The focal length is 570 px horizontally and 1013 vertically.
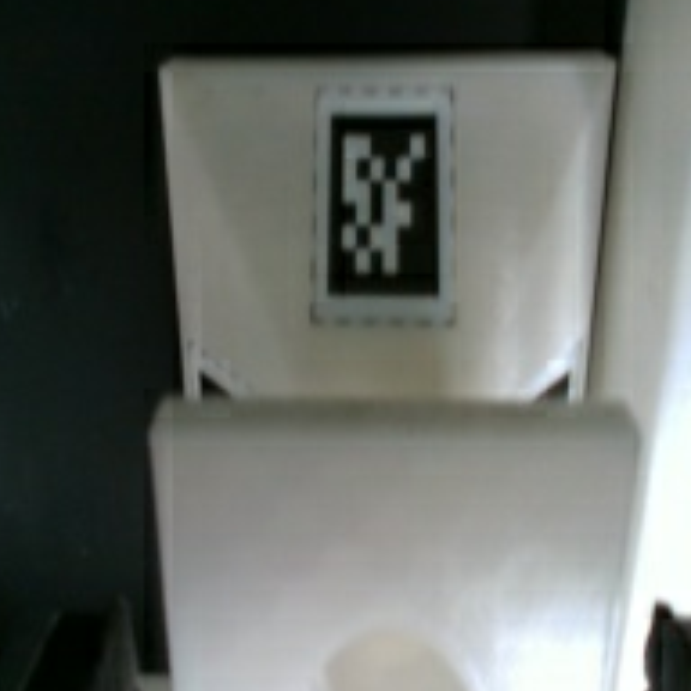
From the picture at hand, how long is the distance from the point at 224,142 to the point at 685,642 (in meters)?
0.091

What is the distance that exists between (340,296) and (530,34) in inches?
1.88

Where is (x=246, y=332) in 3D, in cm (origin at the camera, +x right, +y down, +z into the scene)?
(-2.1, -0.1, 11.9)

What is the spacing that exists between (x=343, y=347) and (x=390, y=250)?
1.5cm

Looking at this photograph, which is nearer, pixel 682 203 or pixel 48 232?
pixel 682 203

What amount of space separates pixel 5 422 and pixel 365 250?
0.292 feet

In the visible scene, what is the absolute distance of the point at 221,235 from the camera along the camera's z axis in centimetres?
11.7

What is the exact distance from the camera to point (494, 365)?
117 millimetres

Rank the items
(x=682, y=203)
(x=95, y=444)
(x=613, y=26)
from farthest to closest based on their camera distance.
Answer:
(x=95, y=444) → (x=613, y=26) → (x=682, y=203)

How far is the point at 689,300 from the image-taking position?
0.093 meters

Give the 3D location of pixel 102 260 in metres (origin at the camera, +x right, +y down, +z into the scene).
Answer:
(-0.053, -0.010, 0.126)

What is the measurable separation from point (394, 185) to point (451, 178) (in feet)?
0.037

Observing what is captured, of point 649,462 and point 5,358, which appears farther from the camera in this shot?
point 5,358

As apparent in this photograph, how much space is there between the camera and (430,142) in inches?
4.34

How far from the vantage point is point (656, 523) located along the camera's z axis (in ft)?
0.335

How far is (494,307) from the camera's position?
4.54 inches

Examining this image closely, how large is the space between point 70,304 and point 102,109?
2.7 centimetres

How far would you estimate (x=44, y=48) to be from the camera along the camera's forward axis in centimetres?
11.7

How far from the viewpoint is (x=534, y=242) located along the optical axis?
0.113m

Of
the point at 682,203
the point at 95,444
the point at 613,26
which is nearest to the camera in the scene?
the point at 682,203

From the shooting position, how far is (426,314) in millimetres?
115

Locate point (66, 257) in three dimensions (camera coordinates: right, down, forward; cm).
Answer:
(-6.1, -1.1, 12.6)
